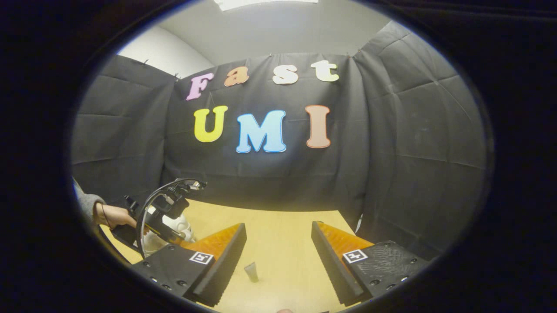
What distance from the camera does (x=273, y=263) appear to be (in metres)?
0.324

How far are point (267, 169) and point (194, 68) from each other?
233.8 cm

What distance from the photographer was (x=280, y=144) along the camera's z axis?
84.0 cm

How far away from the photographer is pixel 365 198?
28.44 inches

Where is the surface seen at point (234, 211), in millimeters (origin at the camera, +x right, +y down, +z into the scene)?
(-242, 320, 683)

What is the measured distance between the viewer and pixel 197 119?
92.6 centimetres

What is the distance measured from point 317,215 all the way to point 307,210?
18.4 centimetres

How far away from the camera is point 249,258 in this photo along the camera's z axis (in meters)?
0.343

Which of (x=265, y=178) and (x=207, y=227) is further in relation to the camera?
(x=265, y=178)

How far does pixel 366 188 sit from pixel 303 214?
1.462ft

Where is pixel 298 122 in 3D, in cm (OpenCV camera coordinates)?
(11.9, -26.2, 82.3)

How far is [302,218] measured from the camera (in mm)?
631

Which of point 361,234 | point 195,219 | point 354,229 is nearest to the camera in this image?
point 195,219

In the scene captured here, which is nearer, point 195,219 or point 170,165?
point 195,219

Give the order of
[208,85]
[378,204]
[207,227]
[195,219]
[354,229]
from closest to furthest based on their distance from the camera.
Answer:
[207,227] → [195,219] → [378,204] → [354,229] → [208,85]

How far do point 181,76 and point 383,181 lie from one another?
2545 millimetres

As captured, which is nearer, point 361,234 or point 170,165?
point 361,234

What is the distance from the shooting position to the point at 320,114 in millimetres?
801

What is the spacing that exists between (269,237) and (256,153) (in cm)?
56.4

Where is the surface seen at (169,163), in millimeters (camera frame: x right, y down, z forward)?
(-985, 35, 955)

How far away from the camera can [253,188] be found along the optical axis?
86.6 centimetres

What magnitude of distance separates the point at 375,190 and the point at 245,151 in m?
0.848

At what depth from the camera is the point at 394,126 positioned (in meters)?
0.524
